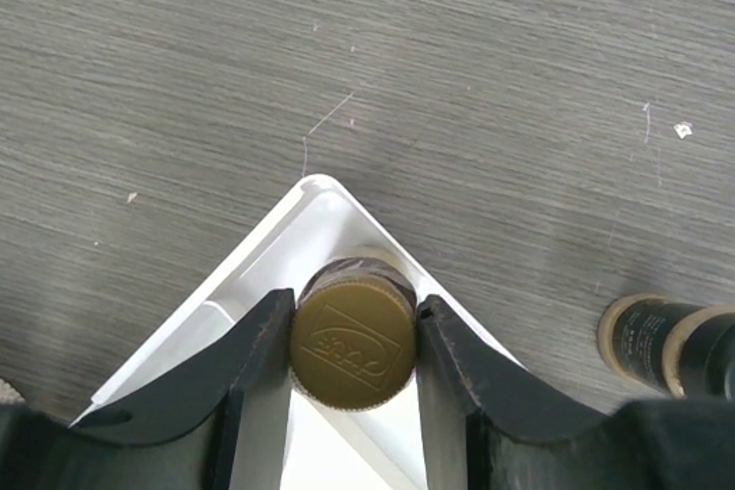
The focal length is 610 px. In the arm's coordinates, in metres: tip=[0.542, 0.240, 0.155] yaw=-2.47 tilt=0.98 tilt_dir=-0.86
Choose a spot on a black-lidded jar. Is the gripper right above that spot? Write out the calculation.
Black-lidded jar: at (727, 352)
Spot straight below the gripper: (351, 306)
Gap right in the image ≈ 0.107 m
Gap up in the image ≈ -0.013 m
Image right, in the arm's axes = (cos(yaw), sin(yaw)) = (cos(-2.47), sin(-2.47)) = (-0.783, -0.622)
Image up, in the arm's axes = (-sin(yaw), cos(yaw)) = (0.622, -0.783)
Move = gap right * image right + gap up * image up = 0.107 * (-0.783, -0.622) + (-0.013) * (0.622, -0.783) = (-0.092, -0.056) m
New position = tip + move = (0.542, 0.240) + (-0.092, -0.056) = (0.450, 0.184) m
Length of the move = sqrt((-0.092)^2 + (-0.056)^2) = 0.108 m
Lined up (within 0.02 m)? 0.108 >= 0.02, so no
